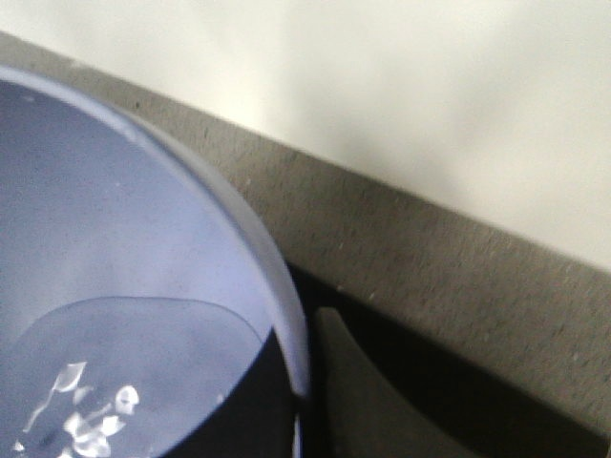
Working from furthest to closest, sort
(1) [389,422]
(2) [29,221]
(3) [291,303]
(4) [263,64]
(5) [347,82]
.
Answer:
(4) [263,64]
(5) [347,82]
(2) [29,221]
(3) [291,303]
(1) [389,422]

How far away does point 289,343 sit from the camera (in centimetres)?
9.5

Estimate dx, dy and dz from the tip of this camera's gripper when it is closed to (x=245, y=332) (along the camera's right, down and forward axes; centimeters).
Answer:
(-2.0, 0.2, 2.2)

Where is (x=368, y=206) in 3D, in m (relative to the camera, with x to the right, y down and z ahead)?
(0.048, -0.010, 0.382)

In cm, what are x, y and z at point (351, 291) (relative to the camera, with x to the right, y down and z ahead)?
(3.1, 5.2, 33.7)

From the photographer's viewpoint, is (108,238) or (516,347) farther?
(516,347)

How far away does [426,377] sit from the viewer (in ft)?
0.95

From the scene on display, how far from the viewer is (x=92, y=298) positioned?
0.15 metres

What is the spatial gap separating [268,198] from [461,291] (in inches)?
6.86

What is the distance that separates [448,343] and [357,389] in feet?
0.80

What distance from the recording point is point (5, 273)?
0.14 metres

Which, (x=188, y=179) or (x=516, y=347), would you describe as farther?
(x=516, y=347)

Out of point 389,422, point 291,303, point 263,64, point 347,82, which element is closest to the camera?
point 389,422

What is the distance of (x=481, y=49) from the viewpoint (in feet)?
0.90

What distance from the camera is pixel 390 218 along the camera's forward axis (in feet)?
1.22

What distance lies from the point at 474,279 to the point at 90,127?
27.7 cm

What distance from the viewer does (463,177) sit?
0.36 metres

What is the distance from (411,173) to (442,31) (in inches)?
5.16

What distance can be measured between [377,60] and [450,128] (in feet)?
0.23

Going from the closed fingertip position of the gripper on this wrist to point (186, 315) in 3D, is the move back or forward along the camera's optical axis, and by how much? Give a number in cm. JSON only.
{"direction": "forward", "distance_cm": 2.8}

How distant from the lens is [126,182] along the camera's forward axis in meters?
0.13

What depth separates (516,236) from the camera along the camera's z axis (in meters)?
0.34

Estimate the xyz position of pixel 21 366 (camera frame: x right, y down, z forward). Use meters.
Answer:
(-0.089, 0.046, 0.146)

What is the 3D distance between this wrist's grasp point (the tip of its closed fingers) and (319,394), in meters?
0.03

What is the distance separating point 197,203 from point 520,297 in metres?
0.26

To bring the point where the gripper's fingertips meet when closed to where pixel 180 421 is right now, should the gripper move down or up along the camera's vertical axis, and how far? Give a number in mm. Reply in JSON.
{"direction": "down", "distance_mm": 29}

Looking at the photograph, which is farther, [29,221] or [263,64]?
[263,64]
